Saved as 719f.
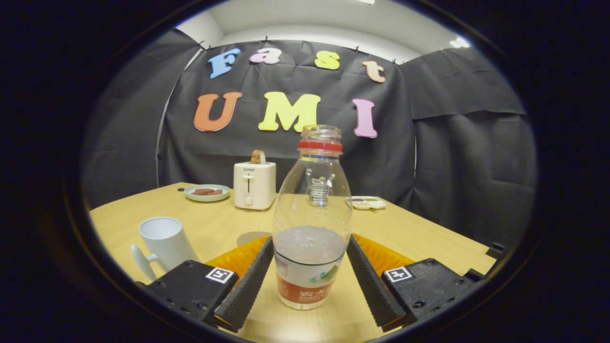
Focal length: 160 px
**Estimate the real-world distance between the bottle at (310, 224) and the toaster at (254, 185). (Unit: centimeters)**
around 37.9 cm

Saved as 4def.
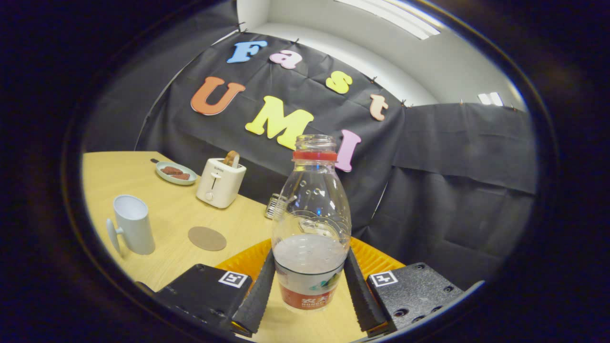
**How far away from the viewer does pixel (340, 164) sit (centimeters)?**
around 97.9 cm

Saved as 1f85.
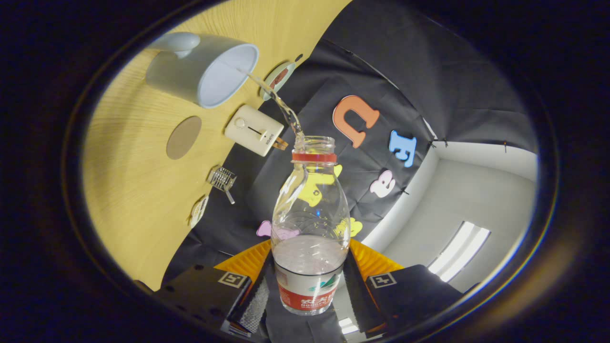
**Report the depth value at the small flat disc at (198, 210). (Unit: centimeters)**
around 54.0 cm

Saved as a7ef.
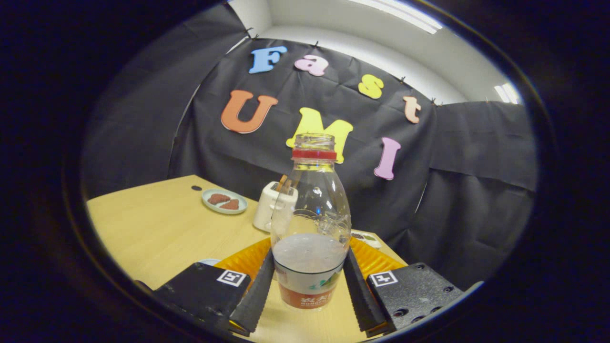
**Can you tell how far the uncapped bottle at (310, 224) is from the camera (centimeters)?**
around 9.2 cm

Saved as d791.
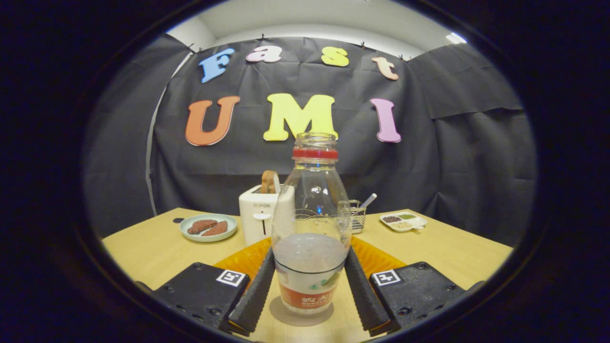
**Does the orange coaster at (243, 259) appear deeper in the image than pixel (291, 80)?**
nope

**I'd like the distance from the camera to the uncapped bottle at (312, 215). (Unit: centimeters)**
around 9.4 cm

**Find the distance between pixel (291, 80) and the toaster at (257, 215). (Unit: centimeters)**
around 78.7 cm

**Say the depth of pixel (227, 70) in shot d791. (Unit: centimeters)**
around 62.9 cm

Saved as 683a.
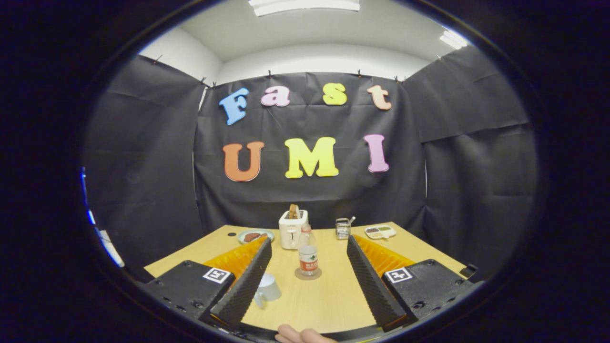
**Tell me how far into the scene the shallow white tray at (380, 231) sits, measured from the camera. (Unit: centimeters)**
around 72.2 cm

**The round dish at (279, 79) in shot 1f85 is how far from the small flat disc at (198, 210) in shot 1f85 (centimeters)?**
around 68.2 cm

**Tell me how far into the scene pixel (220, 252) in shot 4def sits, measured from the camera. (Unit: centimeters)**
around 26.6 cm

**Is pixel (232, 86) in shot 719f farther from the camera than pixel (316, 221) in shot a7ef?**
yep

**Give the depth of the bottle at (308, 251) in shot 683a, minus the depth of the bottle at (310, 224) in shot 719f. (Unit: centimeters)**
32.1 cm

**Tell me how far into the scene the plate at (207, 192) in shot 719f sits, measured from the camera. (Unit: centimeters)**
around 51.9 cm

